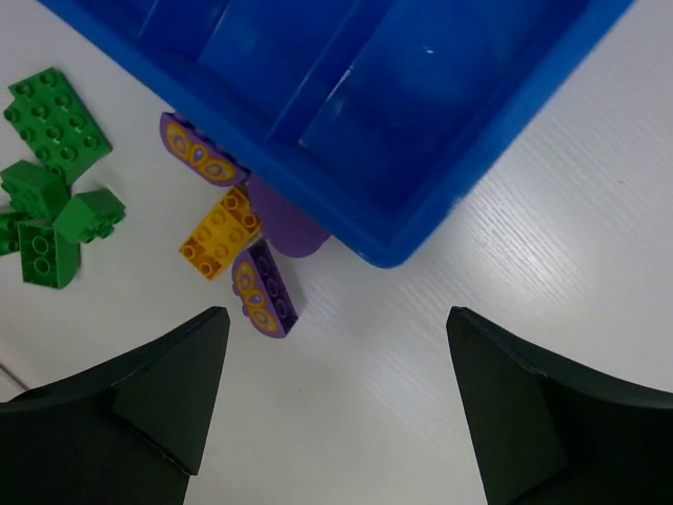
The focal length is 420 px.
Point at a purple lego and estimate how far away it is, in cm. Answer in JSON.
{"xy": [185, 142], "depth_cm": 24.8}
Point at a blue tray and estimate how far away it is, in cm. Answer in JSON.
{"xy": [372, 107], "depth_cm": 25.1}
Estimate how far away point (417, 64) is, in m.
0.241
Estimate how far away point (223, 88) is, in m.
0.247
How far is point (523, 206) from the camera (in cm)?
25.4
